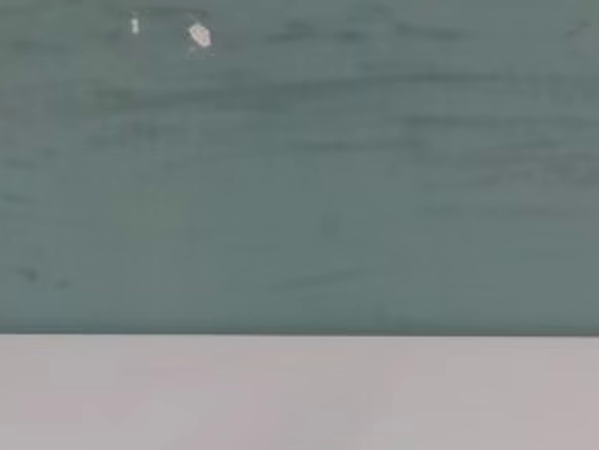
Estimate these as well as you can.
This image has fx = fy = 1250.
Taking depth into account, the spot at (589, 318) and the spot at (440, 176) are 8 centimetres apart.
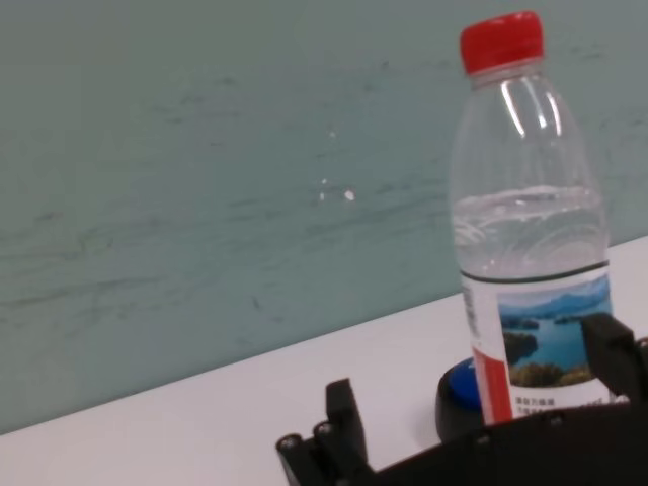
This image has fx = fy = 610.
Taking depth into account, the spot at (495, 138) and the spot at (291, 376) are 31 centimetres apart.
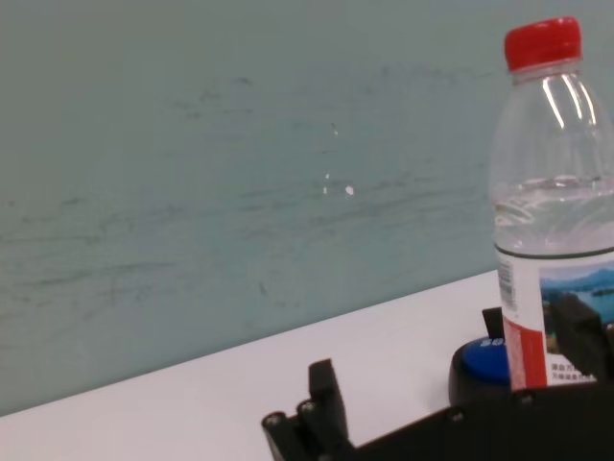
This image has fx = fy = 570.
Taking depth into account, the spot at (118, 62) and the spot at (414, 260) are 35 centimetres apart.
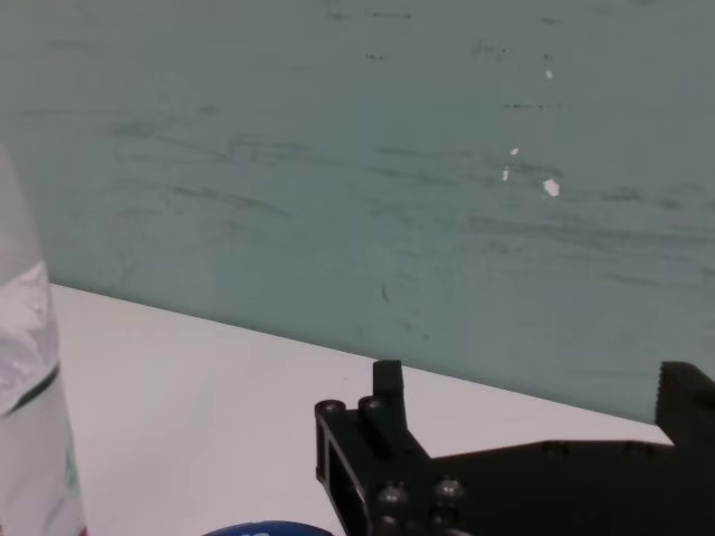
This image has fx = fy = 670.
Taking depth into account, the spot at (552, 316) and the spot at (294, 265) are 18 centimetres apart.
